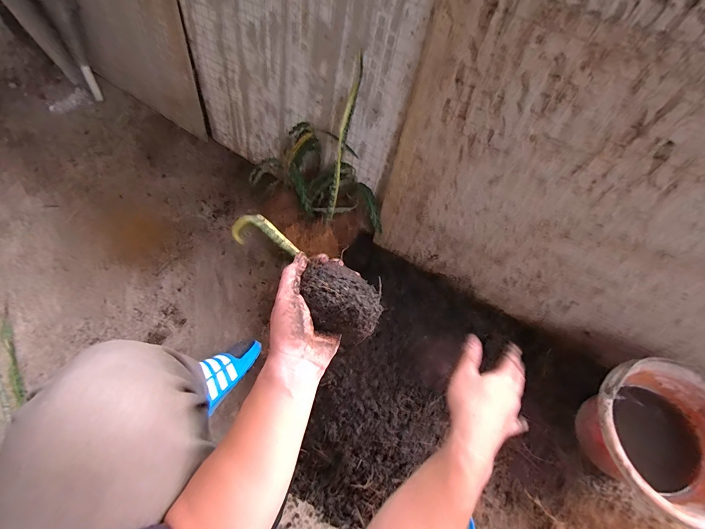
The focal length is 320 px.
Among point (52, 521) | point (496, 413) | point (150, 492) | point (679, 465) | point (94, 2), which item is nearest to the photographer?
point (52, 521)

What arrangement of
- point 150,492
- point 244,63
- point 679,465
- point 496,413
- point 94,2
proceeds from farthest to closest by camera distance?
point 94,2, point 244,63, point 679,465, point 496,413, point 150,492

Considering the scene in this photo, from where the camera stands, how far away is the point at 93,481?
9.40 inches

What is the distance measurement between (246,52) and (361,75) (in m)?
0.299

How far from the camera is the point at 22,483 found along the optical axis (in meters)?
0.228

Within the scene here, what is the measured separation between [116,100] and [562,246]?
4.353 feet

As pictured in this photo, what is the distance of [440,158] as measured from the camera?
60.2 centimetres

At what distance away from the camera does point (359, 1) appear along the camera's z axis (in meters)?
0.516

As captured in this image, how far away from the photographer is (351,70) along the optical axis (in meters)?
0.602

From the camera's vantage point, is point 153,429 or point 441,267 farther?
point 441,267

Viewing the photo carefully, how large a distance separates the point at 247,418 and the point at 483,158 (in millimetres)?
532

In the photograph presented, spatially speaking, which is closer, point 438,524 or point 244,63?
point 438,524

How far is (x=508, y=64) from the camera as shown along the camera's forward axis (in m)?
0.453

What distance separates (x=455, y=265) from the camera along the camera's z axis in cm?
76.3

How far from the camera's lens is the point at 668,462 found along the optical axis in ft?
1.897

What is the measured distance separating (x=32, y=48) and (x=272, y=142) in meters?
0.935

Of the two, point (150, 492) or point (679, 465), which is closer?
point (150, 492)

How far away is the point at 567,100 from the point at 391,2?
299 millimetres

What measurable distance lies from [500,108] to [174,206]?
838 millimetres

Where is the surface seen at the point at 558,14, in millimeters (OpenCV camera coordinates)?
(252, -306, 392)

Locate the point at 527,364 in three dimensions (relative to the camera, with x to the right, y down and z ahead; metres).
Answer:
(0.401, 0.227, 0.734)

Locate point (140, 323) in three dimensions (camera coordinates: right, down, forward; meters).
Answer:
(-0.500, 0.138, 0.758)

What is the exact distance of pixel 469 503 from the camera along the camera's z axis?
290mm
